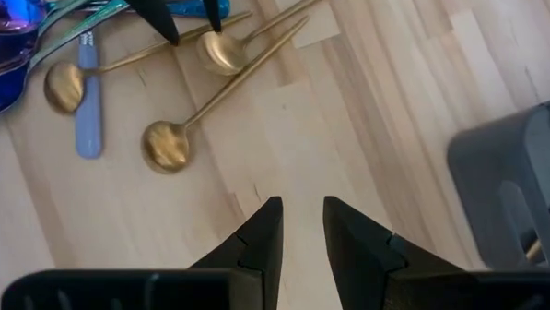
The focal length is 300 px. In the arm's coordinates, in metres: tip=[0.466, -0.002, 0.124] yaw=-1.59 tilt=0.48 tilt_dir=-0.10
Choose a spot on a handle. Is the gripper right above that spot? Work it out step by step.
Handle: at (87, 118)
Going straight down, the gripper lands at: (286, 198)
Gap right in the image ≈ -0.151 m
Gap up in the image ≈ 0.060 m
Image right, in the arm's axes = (cos(yaw), sin(yaw)) = (cos(-1.59), sin(-1.59)) = (-0.019, -1.000)
Image up, in the arm's axes = (-sin(yaw), cos(yaw)) = (1.000, -0.019)
Move = gap right * image right + gap up * image up = -0.151 * (-0.019, -1.000) + 0.060 * (1.000, -0.019) = (0.063, 0.150) m
New position = tip + move = (0.466, -0.002) + (0.063, 0.150) = (0.529, 0.148) m
Distance to move = sqrt(0.063^2 + 0.150^2) = 0.163 m
Lined up (within 0.02 m)? 0.163 >= 0.02, so no
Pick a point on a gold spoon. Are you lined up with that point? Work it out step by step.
Gold spoon: at (165, 139)
Going straight down, the gripper lands at: (286, 198)
Gap right in the image ≈ -0.092 m
Gap up in the image ≈ 0.044 m
Image right, in the arm's axes = (cos(yaw), sin(yaw)) = (cos(-1.59), sin(-1.59)) = (-0.019, -1.000)
Image up, in the arm's axes = (-sin(yaw), cos(yaw)) = (1.000, -0.019)
Move = gap right * image right + gap up * image up = -0.092 * (-0.019, -1.000) + 0.044 * (1.000, -0.019) = (0.046, 0.091) m
New position = tip + move = (0.466, -0.002) + (0.046, 0.091) = (0.512, 0.089) m
Distance to move = sqrt(0.046^2 + 0.091^2) = 0.102 m
Lined up (within 0.02 m)? 0.102 >= 0.02, so no
